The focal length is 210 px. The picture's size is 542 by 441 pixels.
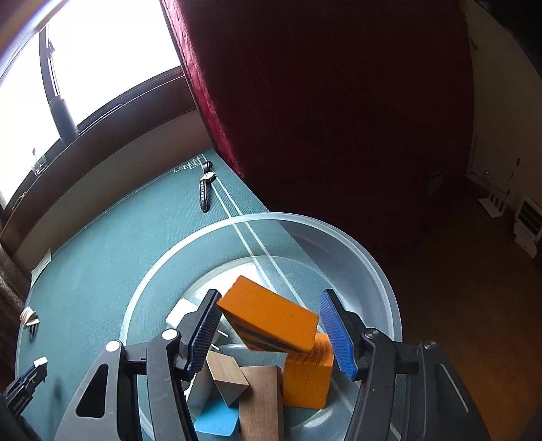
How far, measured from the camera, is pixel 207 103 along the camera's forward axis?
0.324m

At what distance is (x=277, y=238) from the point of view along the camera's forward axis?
8.94 inches

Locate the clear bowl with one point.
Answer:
(373, 261)

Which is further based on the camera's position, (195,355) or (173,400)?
(195,355)

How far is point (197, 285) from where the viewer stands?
20.7cm

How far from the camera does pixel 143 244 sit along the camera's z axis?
284 mm

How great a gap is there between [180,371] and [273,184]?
0.383 metres

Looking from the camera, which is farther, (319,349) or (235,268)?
(235,268)

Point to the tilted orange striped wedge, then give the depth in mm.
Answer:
[268,319], 95 mm

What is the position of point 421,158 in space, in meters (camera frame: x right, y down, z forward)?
(0.560, -0.301, 0.592)

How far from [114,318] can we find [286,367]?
0.225m

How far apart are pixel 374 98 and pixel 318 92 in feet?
0.583

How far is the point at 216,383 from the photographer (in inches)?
3.92

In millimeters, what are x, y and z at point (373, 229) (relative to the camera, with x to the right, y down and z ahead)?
(343, -29, 650)

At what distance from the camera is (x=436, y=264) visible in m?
0.809

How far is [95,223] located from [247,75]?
509 mm

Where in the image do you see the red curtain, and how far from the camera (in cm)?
(305, 102), 33.3 cm

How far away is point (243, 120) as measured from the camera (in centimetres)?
32.1

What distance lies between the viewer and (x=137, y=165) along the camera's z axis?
0.481 meters

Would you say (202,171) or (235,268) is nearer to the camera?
(235,268)
